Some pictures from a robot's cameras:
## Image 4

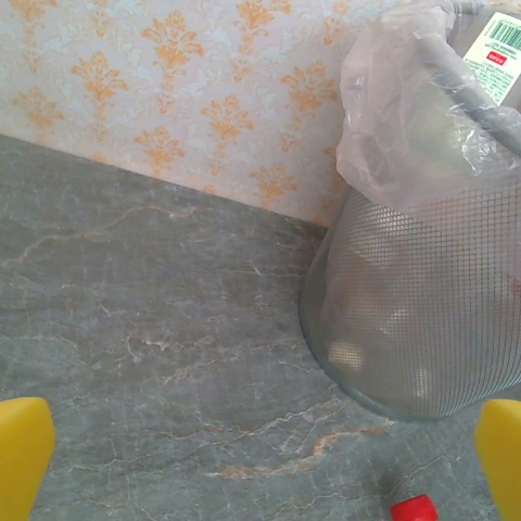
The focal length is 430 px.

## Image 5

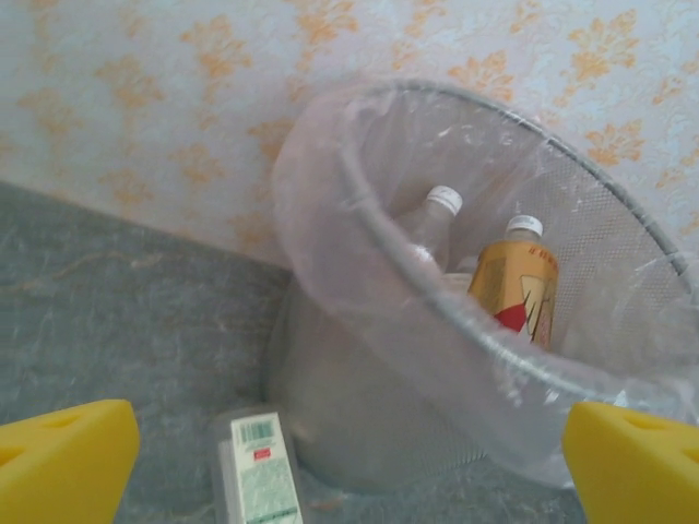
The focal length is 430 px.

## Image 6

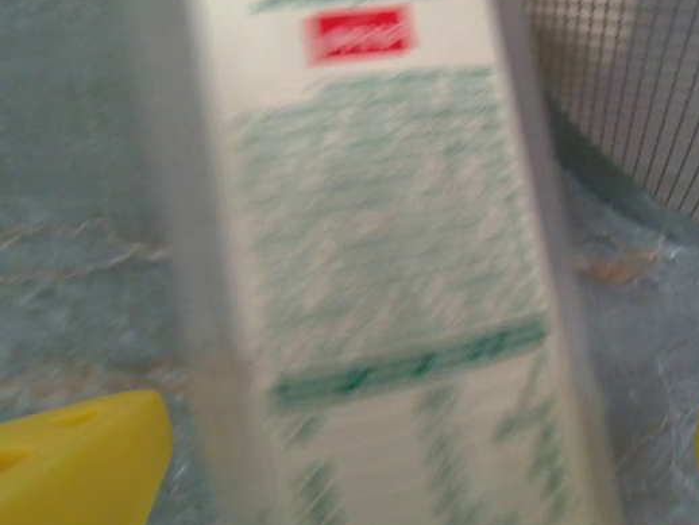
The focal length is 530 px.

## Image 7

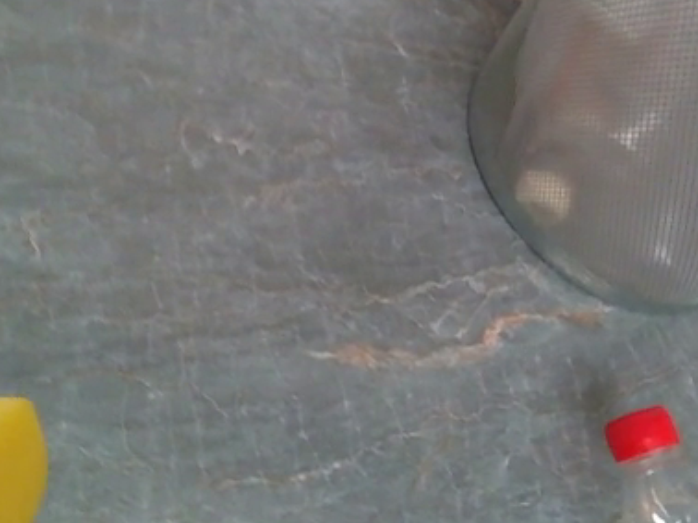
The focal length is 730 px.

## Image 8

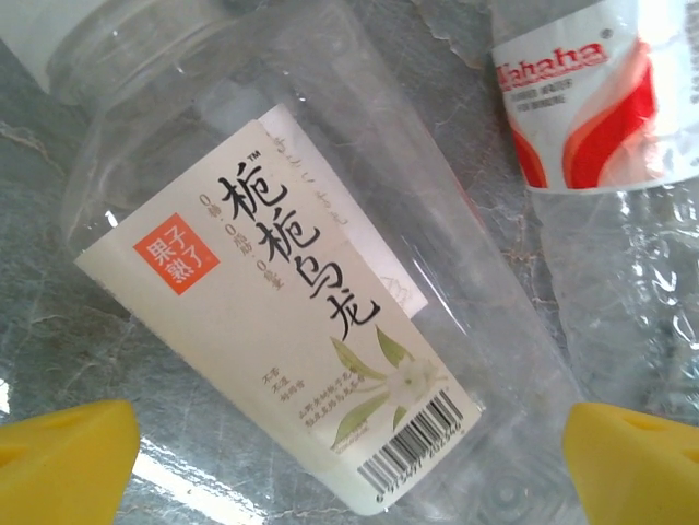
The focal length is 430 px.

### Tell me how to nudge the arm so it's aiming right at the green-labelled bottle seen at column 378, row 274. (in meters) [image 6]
0.007 m to the left and 0.037 m up

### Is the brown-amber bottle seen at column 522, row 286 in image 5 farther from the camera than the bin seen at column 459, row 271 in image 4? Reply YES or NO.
YES

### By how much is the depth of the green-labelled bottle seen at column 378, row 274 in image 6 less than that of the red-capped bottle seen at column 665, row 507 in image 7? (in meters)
0.269 m

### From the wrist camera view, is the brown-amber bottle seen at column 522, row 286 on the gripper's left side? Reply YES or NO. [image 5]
NO

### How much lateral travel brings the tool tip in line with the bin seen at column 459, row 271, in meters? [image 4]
0.118 m to the right

